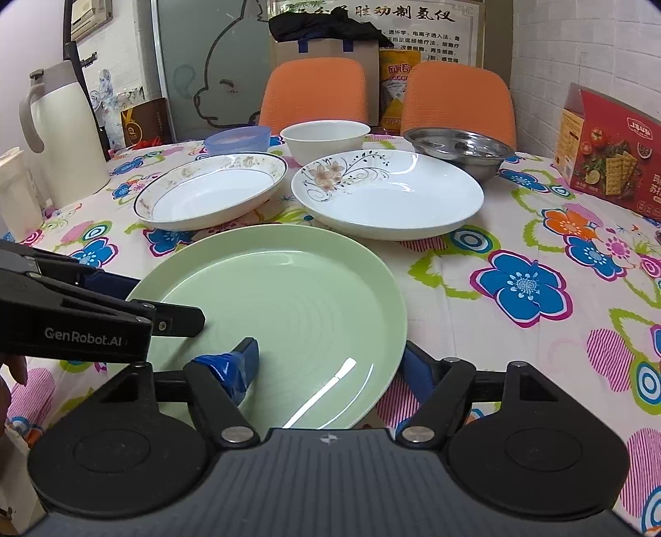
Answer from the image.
> Need depth of pixel (x=258, y=133) from the camera. Answer in inches. Round it.
That's 17 inches.
> Give me the difference in range between pixel (x=301, y=216) and pixel (x=172, y=293), the first being farther. Answer in inches. Round it.
Pixel (x=301, y=216) is 3 inches farther back.
> What depth would a depth sensor at the camera report for pixel (x=301, y=208), in inches? Round it.
It's 12 inches away.
